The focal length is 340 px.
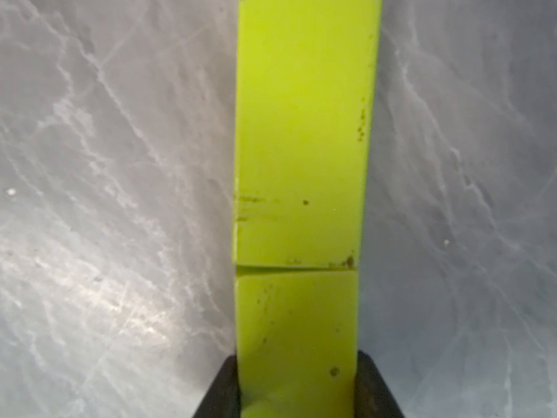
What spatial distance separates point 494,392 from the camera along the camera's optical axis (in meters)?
0.109

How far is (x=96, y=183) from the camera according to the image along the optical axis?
8.9 centimetres

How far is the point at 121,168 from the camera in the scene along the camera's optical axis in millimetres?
89

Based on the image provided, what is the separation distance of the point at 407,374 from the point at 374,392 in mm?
34

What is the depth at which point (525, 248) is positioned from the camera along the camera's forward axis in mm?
98

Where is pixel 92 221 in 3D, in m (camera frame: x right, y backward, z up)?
(-0.048, -0.092, -0.002)

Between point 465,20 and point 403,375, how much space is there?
3.83 inches

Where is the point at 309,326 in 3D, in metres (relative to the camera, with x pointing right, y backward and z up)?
(0.008, -0.083, -0.026)

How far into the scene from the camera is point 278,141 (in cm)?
7.4

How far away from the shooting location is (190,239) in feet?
0.307

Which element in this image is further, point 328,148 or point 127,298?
point 127,298

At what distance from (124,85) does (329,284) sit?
6.7 cm

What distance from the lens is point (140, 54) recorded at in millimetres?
82

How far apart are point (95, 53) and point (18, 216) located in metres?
0.043

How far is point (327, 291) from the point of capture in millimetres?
82

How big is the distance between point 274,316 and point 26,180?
0.069m

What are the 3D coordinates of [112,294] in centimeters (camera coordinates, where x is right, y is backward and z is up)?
(-4.4, -9.7, -2.1)

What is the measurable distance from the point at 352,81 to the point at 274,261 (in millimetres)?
42

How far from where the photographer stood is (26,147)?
0.087 metres

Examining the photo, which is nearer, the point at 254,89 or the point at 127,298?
the point at 254,89
